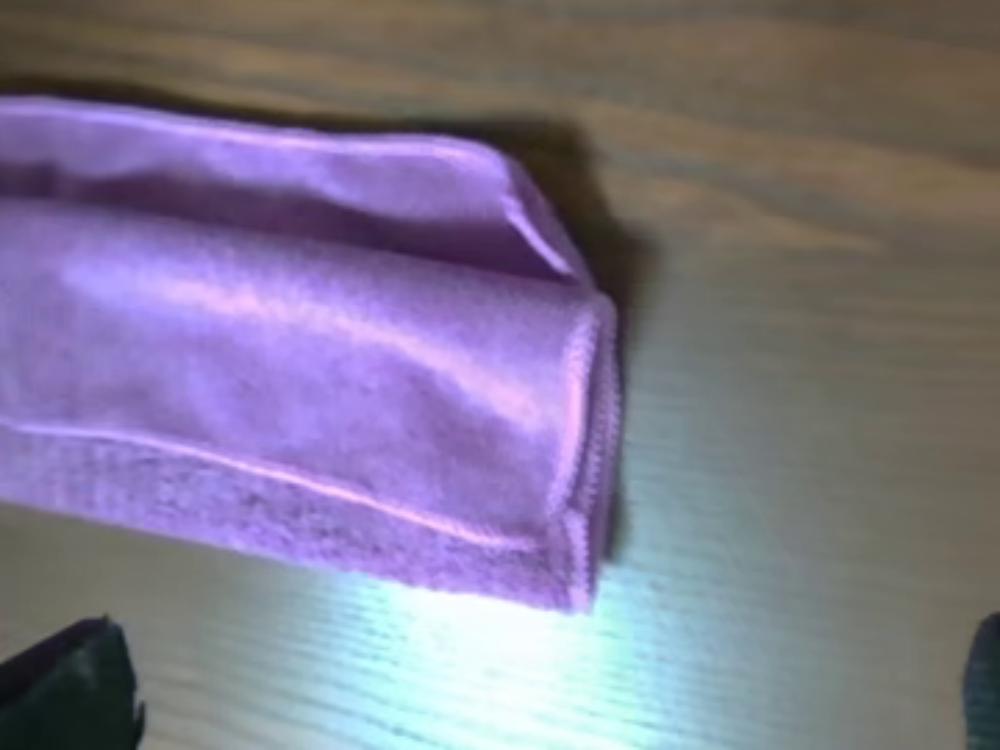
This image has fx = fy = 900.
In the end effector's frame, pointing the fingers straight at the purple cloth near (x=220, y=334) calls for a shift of 3.6 inches left and 1.1 inches down.
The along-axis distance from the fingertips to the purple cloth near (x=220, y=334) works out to 6.4 inches.
